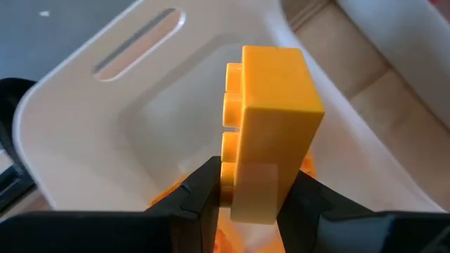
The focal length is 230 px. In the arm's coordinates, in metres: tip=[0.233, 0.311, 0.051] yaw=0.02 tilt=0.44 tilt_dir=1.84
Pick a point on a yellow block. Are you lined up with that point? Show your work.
Yellow block: pixel (271, 133)
Where the gripper would land: (247, 168)
Gap right in the image ≈ 0.008 m
Gap up in the image ≈ 0.014 m
Image right, in the arm's axes = (cos(yaw), sin(yaw)) = (cos(0.02), sin(0.02)) = (1.000, 0.020)
Image up, in the arm's axes = (-sin(yaw), cos(yaw)) = (-0.020, 1.000)
Move = gap right * image right + gap up * image up = 0.008 * (1.000, 0.020) + 0.014 * (-0.020, 1.000) = (0.008, 0.014) m
Goal = tip + move = (0.233, 0.311) + (0.008, 0.014) = (0.241, 0.325) m
Length of the move = sqrt(0.008^2 + 0.014^2) = 0.016 m
Lined up (within 0.02 m)? 0.016 < 0.02, so yes
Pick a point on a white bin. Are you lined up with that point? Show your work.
White bin: pixel (91, 120)
Where the gripper would land: (247, 168)
Gap right in the image ≈ -0.099 m
Gap up in the image ≈ 0.027 m
Image right, in the arm's axes = (cos(yaw), sin(yaw)) = (cos(0.02), sin(0.02)) = (1.000, 0.020)
Image up, in the arm's axes = (-sin(yaw), cos(yaw)) = (-0.020, 1.000)
Move = gap right * image right + gap up * image up = -0.099 * (1.000, 0.020) + 0.027 * (-0.020, 1.000) = (-0.100, 0.025) m
Goal = tip + move = (0.233, 0.311) + (-0.100, 0.025) = (0.133, 0.336) m
Length of the move = sqrt((-0.100)^2 + 0.025^2) = 0.103 m
Lined up (within 0.02 m)? 0.103 >= 0.02, so no
